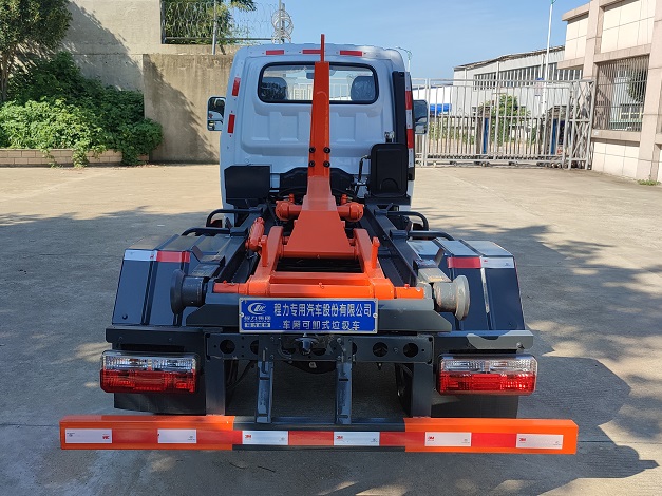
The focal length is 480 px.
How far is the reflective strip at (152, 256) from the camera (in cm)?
219.0
